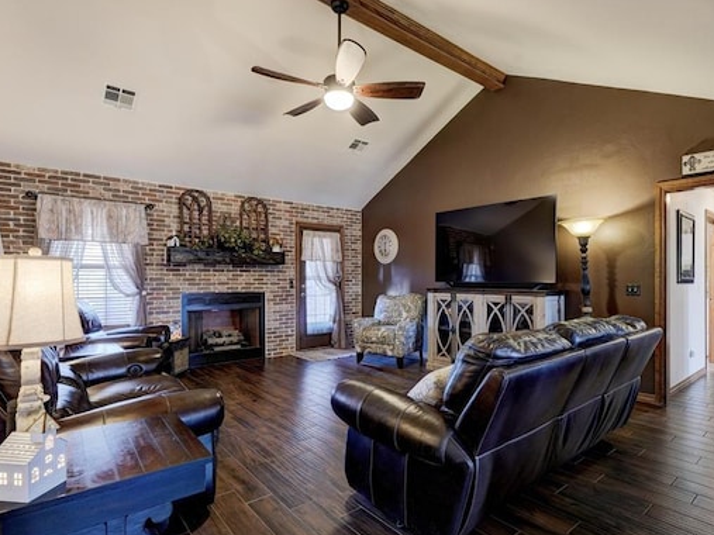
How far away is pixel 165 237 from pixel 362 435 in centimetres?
429

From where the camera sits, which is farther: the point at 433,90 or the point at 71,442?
the point at 433,90

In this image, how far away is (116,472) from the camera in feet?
4.44

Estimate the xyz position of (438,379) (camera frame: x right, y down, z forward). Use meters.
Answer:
(0.40, 0.55, 2.02)

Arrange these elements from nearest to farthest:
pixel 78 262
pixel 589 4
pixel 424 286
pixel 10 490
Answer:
1. pixel 10 490
2. pixel 589 4
3. pixel 78 262
4. pixel 424 286

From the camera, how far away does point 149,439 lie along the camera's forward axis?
1.60 meters

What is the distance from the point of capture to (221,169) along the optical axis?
17.9ft

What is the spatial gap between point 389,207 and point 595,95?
10.6 ft

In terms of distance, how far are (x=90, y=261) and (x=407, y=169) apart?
14.3 ft

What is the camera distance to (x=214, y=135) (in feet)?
16.1

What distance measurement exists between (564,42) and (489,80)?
1.35 meters

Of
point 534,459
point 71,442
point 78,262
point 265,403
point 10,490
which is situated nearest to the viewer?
point 10,490

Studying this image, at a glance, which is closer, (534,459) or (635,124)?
(534,459)

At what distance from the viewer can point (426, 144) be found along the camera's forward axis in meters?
6.06

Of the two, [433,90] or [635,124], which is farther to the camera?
[433,90]

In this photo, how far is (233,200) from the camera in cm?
591

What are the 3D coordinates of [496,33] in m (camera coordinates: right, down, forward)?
(1.23, -2.06, 3.67)

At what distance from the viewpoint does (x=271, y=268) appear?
6.23 metres

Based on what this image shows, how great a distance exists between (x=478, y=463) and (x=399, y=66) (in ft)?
13.8

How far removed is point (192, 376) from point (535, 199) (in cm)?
441

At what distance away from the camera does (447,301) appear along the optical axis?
514 centimetres

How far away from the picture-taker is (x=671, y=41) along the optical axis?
9.20ft

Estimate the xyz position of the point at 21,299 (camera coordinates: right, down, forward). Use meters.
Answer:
(-1.05, 0.10, 1.35)
